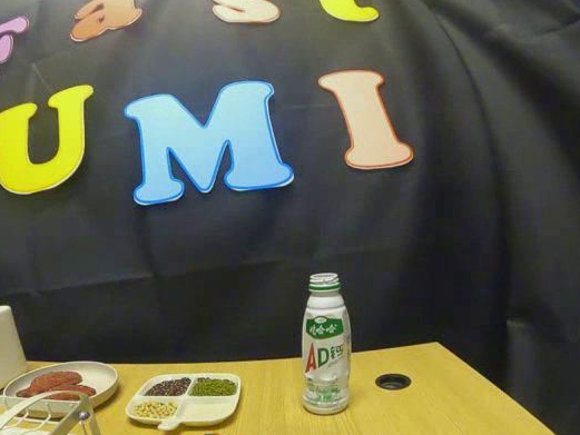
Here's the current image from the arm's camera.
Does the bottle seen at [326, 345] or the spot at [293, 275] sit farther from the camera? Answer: The spot at [293, 275], I'd say.
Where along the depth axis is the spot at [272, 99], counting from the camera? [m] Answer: The camera is 0.768 m from the spot at [272, 99].
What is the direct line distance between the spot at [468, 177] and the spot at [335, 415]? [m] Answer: About 0.641 m apart.
